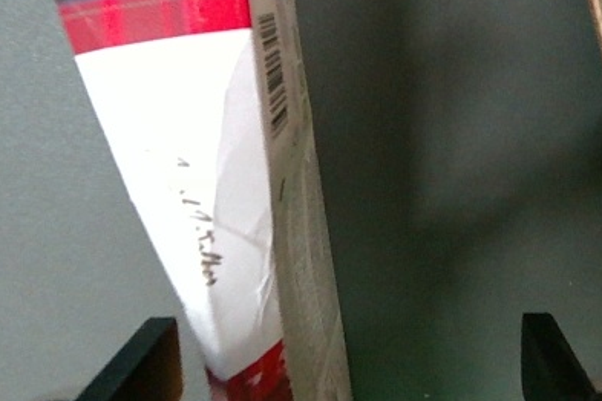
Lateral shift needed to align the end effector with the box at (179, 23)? Estimate: 3.0 cm to the left.
